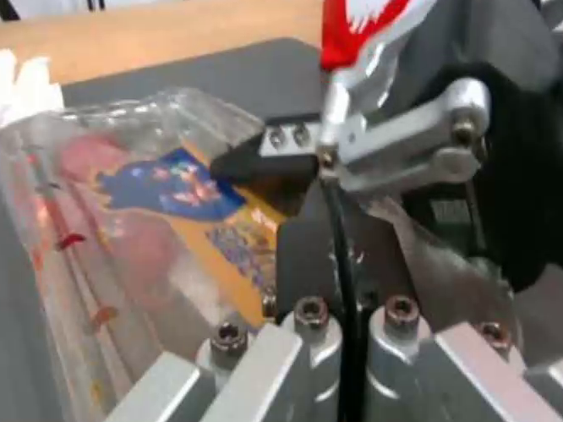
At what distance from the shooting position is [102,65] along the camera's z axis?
377mm

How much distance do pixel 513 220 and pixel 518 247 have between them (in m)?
0.011

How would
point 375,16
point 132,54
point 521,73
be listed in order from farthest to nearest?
point 132,54 → point 375,16 → point 521,73

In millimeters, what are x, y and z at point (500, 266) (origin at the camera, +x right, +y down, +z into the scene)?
(68, 13, 126)

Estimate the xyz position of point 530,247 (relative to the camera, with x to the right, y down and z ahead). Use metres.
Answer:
(0.068, 0.007, 0.110)

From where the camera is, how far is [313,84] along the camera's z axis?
1.146 feet

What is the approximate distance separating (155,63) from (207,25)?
135 millimetres

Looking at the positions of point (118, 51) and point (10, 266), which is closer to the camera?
point (10, 266)

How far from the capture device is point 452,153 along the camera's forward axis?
90 mm

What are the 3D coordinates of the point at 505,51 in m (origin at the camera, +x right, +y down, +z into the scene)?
(0.046, -0.025, 0.082)

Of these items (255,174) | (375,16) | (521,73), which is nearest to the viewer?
(521,73)

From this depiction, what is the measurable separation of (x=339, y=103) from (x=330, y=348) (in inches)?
2.13

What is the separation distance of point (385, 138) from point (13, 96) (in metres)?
0.261

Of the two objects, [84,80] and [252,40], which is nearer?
[84,80]

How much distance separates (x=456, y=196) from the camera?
11.2 cm

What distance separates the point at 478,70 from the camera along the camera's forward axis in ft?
0.270

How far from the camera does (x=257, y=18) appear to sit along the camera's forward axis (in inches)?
21.34

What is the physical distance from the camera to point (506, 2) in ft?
0.283

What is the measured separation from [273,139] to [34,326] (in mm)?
103

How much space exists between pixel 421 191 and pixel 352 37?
9.22 inches

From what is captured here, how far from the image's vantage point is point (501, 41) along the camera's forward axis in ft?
0.272

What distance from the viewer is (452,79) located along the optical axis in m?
0.086

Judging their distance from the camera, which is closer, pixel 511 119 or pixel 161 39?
pixel 511 119
